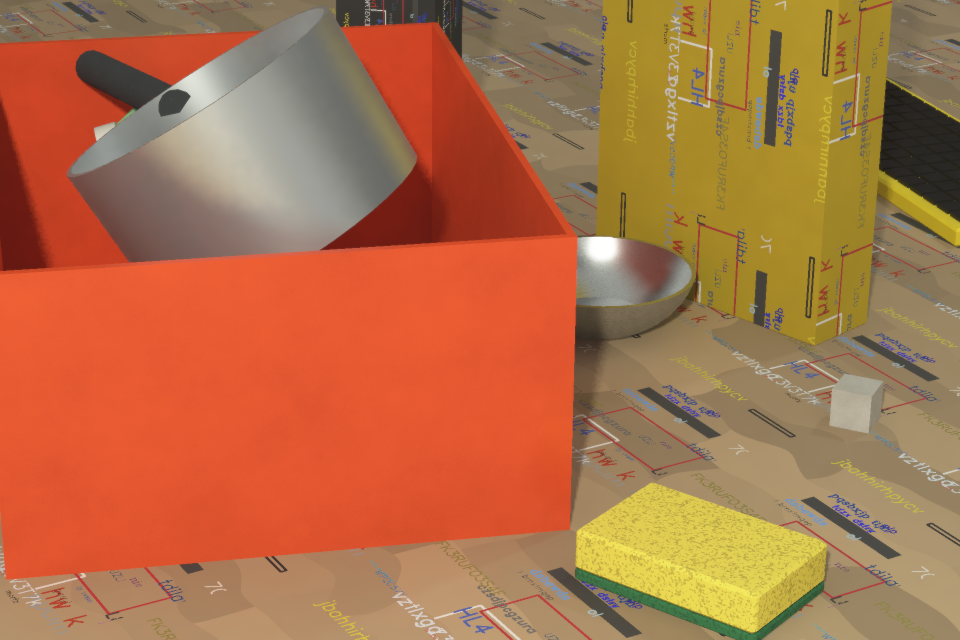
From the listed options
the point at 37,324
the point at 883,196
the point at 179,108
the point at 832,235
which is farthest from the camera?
the point at 883,196

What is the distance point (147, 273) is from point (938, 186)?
756 millimetres

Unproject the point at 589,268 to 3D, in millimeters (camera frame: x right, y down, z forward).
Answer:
(73, -34, 1566)

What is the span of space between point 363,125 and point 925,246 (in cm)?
56.1

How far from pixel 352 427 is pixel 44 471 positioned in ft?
0.52

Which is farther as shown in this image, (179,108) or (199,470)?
(179,108)

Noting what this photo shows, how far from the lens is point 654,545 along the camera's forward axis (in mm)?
1192

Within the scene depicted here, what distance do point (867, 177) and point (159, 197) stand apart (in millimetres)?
490

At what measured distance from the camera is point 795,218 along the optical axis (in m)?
1.48

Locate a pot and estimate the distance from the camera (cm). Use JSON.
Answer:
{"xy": [243, 148], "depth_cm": 120.6}

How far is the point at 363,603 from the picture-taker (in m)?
1.19

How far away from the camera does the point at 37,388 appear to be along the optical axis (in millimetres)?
1175

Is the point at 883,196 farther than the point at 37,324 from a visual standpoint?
Yes

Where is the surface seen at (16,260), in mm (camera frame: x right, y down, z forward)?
(-309, -40, 1563)

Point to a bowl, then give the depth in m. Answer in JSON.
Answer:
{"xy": [627, 282], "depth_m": 1.559}

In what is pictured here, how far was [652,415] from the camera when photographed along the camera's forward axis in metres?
1.40

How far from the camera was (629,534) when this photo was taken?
1.20 m

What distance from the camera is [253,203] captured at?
1214 millimetres

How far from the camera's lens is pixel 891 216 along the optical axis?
1.71 metres
